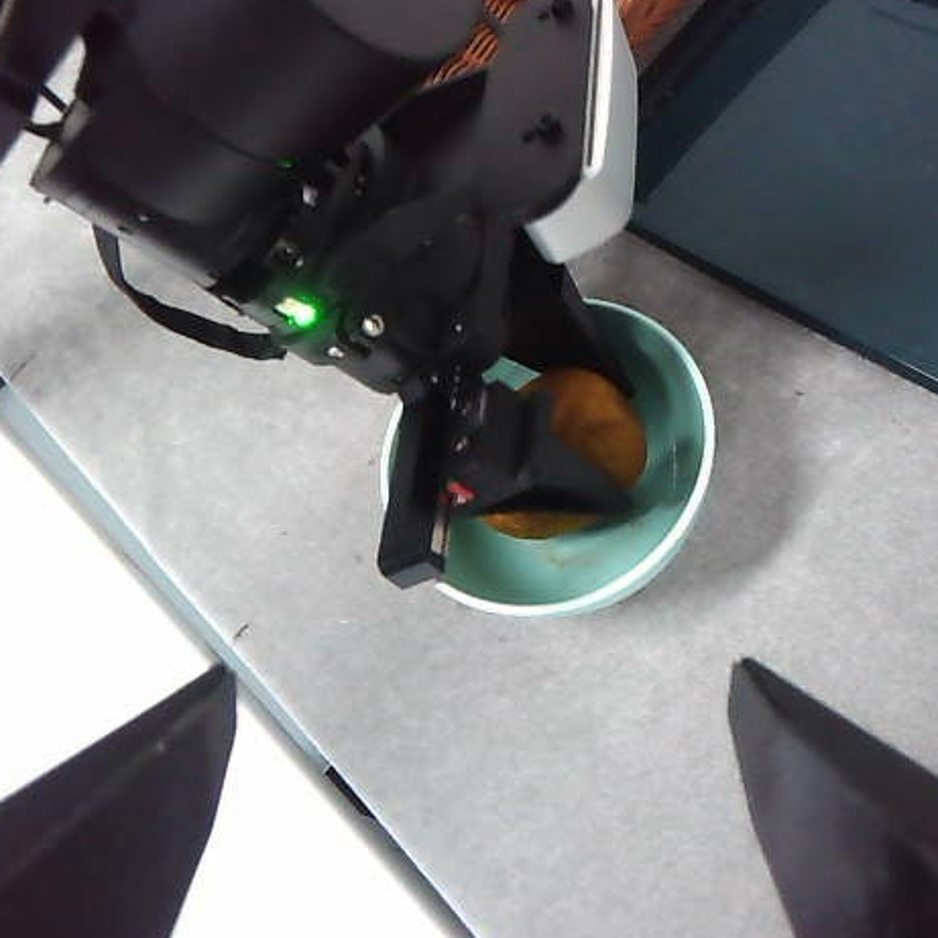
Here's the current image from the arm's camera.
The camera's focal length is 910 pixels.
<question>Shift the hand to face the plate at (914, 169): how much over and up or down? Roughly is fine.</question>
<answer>Right: 0.17 m, up: 0.05 m.</answer>
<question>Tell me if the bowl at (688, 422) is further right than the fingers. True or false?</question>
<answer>True.</answer>
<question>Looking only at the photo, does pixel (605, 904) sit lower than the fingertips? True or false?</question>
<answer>True.</answer>
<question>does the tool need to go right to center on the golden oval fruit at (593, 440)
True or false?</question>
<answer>True.</answer>
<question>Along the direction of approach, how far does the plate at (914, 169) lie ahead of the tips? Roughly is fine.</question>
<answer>0.28 m.</answer>
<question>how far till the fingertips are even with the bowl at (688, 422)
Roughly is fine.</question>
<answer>0.20 m.</answer>
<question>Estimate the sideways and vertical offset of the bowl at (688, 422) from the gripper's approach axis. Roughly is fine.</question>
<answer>Right: 0.07 m, down: 0.03 m.</answer>
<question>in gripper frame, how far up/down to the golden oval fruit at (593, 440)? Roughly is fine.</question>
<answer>Down: 0.03 m.</answer>
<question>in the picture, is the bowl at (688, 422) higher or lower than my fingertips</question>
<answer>Higher.</answer>
